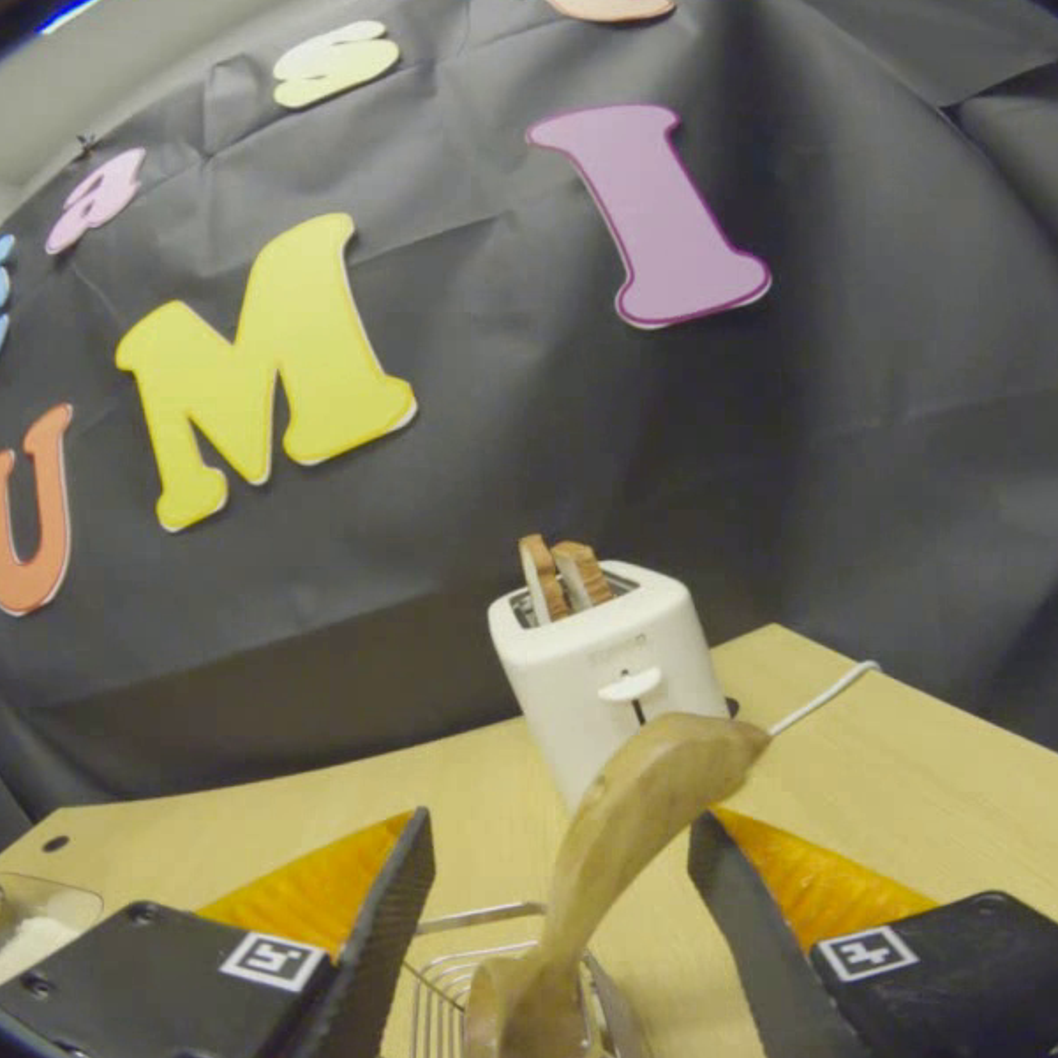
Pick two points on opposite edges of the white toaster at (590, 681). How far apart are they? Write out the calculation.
Actual size ≈ 11.9 cm
Edge pixels: (523, 709), (704, 635)
Size in the image = sqrt((704 - 523)^2 + (709 - 635)^2) = 196 px
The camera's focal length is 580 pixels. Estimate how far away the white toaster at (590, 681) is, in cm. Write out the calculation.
Distance = focal length * actual size / size in the image = 580 * 11.9 / 196 = 35.2 cm
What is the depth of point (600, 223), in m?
0.446
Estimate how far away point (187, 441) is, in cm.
54.6
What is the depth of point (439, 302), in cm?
48.7
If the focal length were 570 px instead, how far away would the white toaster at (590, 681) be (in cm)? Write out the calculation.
Distance = focal length * actual size / size in the image = 570 * 11.9 / 196 = 34.6 cm
